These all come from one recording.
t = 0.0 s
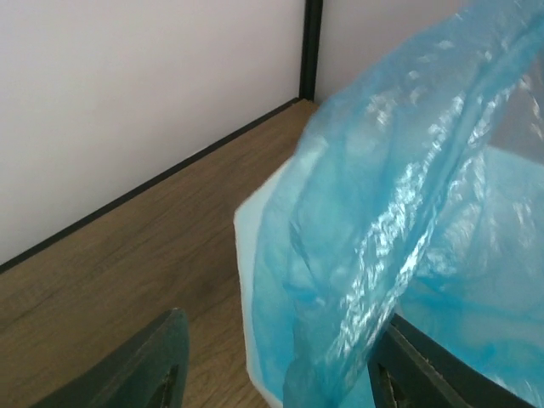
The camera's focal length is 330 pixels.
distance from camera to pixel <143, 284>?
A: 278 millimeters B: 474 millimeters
B: 474 millimeters
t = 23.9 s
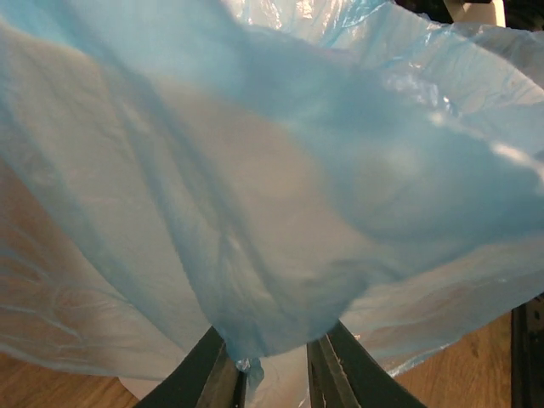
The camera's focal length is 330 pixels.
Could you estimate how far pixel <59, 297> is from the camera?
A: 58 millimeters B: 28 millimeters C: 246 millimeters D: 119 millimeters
C: 246 millimeters
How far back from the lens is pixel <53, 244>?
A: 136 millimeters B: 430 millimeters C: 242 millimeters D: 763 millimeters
C: 242 millimeters
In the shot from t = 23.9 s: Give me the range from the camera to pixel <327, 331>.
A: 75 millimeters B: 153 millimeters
A: 75 millimeters
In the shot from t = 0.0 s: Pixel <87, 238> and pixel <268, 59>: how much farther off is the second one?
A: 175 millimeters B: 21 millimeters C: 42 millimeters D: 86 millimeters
A: 175 millimeters
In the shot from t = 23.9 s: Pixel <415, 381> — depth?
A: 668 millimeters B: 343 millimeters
B: 343 millimeters
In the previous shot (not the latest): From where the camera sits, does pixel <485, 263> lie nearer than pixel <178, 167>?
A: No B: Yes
B: Yes
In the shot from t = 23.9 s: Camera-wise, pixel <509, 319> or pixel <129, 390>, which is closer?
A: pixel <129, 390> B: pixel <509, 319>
A: pixel <129, 390>
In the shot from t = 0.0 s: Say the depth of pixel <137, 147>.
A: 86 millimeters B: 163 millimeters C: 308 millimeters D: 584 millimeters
D: 584 millimeters
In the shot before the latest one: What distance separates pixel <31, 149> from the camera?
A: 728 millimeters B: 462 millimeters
B: 462 millimeters
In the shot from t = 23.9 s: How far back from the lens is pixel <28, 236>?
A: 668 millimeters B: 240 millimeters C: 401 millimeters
B: 240 millimeters
